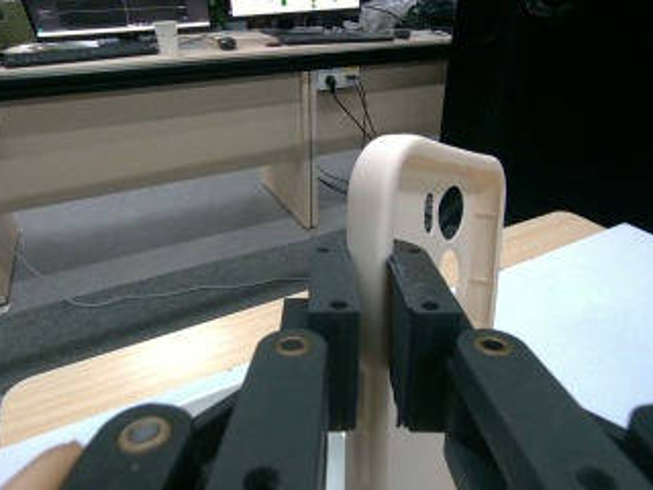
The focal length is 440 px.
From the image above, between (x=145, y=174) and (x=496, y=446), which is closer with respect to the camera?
(x=496, y=446)

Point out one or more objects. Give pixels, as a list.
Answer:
- phone case [427,215]

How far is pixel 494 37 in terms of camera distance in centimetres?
131.0

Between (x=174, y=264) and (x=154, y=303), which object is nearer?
(x=154, y=303)

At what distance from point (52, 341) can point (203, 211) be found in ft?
3.043

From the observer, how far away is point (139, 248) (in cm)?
185.7

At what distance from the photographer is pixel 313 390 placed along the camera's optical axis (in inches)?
2.40

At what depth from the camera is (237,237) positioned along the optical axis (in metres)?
1.922

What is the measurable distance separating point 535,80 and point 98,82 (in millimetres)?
1191

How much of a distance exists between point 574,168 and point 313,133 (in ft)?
3.048

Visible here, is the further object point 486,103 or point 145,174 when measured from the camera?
point 145,174

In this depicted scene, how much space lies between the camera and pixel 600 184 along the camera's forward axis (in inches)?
47.77

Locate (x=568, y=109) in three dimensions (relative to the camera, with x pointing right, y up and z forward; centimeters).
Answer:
(68.2, 38.3, 124.0)

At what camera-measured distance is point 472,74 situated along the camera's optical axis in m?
1.367

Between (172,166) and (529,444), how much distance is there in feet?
5.589

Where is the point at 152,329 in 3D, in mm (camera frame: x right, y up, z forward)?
(-565, -274, 1430)

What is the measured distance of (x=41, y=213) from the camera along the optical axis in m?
2.137

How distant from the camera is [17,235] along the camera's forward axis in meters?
1.927
